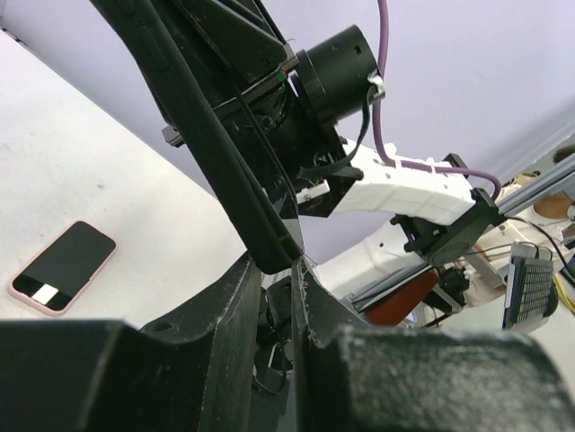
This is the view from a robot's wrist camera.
<question>What would you say the width of the phone at pixel [55, 279] is in mm? Leave out the unit.</question>
<answer>75</answer>
<question>Figure out the length of the phone at pixel [55, 279]. Use mm. Leave out the unit.</question>
<answer>144</answer>
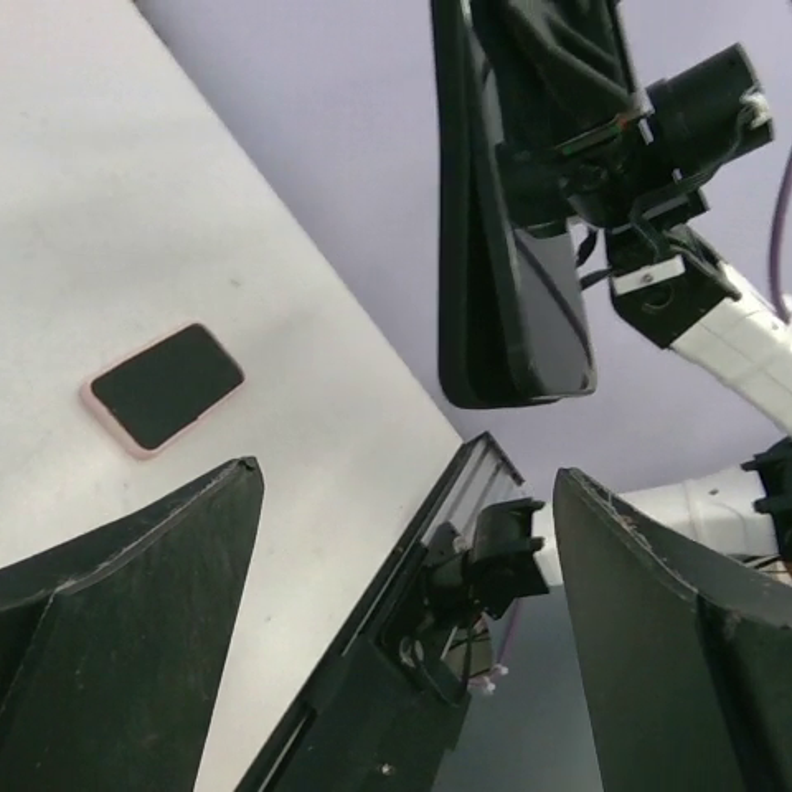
<question>What would you say the width of the black phone at pixel [152, 395] is in mm? Leave out the unit.</question>
<answer>74</answer>
